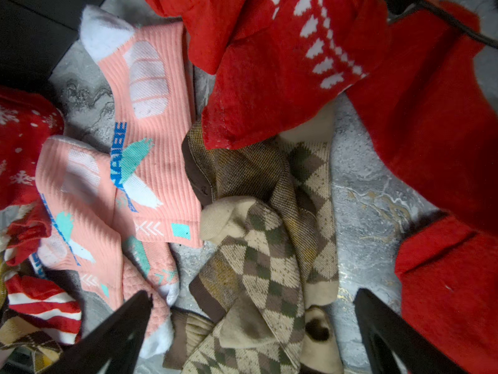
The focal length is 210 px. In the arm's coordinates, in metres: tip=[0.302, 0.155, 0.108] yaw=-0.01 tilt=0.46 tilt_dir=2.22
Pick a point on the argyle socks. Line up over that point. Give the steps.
Argyle socks: pixel (257, 259)
Going straight down, the gripper lands at: (281, 251)
Gap right in the picture ≈ -0.023 m
Gap up in the picture ≈ -0.015 m
Picture right, in the arm's axes = (cos(yaw), sin(yaw)) = (cos(-0.01), sin(-0.01)) = (1.000, -0.010)
Picture up, in the arm's axes = (-sin(yaw), cos(yaw)) = (0.010, 1.000)
Move = gap right × picture right + gap up × picture up = -0.023 × (1.000, -0.010) + (-0.015) × (0.010, 1.000) = (-0.023, -0.015) m
Target = tip + move = (0.302, 0.155) + (-0.023, -0.015) = (0.279, 0.140) m
Length of the move = √((-0.023)² + (-0.015)²) = 0.027 m
Already lined up (within 0.02 m)? 0.027 ≥ 0.02, so no
